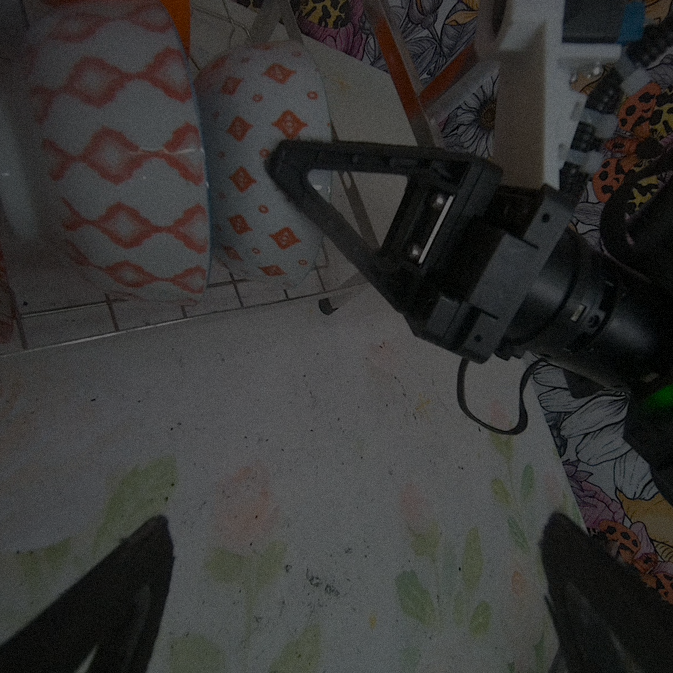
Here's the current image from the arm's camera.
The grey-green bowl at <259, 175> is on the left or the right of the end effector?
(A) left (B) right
(A)
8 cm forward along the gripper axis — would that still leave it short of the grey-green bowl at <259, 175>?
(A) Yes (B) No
(A)
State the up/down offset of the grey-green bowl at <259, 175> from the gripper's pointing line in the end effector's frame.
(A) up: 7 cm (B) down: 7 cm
(A)
